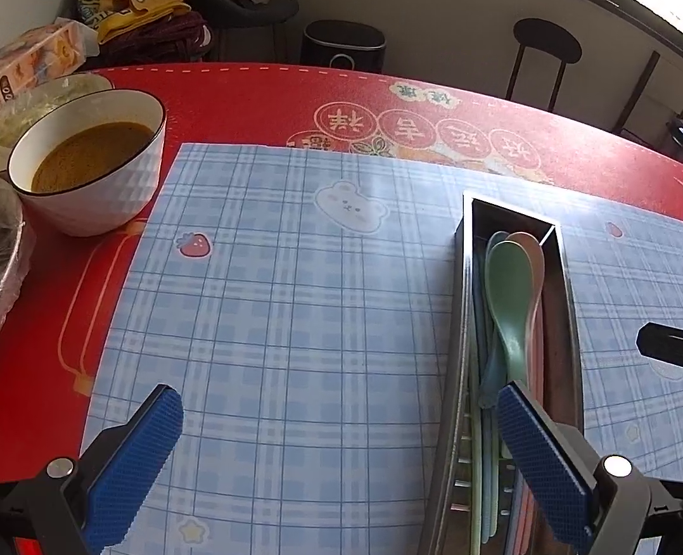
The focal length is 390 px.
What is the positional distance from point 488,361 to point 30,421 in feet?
1.049

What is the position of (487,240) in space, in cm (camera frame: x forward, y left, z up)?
(33.1, -13.1, 3.3)

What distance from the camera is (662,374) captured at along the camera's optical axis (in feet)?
0.909

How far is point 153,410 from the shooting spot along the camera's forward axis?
0.299 ft

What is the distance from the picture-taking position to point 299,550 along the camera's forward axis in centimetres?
18.2

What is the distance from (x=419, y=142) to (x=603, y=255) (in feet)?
0.798

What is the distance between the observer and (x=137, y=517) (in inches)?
6.91

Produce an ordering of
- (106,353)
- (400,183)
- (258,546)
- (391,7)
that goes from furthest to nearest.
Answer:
(391,7), (400,183), (106,353), (258,546)

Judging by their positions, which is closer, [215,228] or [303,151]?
[215,228]

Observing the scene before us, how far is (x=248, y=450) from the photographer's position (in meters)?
0.213

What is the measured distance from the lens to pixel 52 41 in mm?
382

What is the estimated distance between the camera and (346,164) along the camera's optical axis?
374mm

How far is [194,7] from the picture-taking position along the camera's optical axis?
2.267 feet

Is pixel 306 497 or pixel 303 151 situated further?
pixel 303 151

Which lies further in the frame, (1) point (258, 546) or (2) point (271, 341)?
(2) point (271, 341)

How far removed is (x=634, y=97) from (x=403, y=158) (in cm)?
147.9

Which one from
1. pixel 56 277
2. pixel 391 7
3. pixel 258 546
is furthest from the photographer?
pixel 391 7

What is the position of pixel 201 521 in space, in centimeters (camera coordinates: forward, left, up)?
(18.3, 8.0, -14.1)

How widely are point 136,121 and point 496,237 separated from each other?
1.104 ft

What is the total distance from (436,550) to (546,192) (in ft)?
1.277

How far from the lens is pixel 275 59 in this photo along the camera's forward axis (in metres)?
1.088

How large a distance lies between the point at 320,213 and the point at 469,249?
0.425 feet

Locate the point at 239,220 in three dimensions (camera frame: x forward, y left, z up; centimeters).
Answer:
(31.5, 8.5, 4.7)
